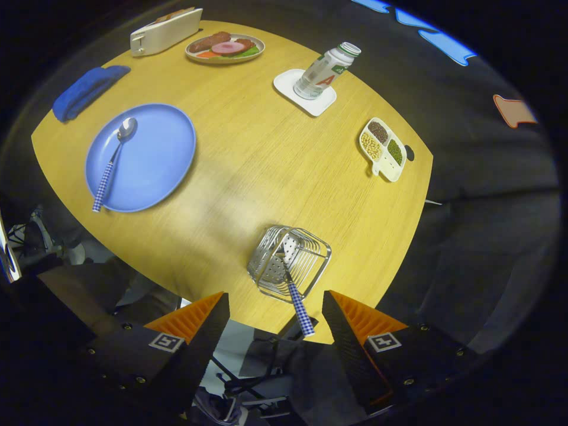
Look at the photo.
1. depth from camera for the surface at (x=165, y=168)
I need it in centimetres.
26.0 cm
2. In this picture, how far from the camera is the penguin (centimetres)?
I can't tell, because I don't see any penguin.
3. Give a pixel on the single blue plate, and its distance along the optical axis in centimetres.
(x=157, y=160), 25.6 cm
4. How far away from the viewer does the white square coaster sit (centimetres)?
36.4 cm
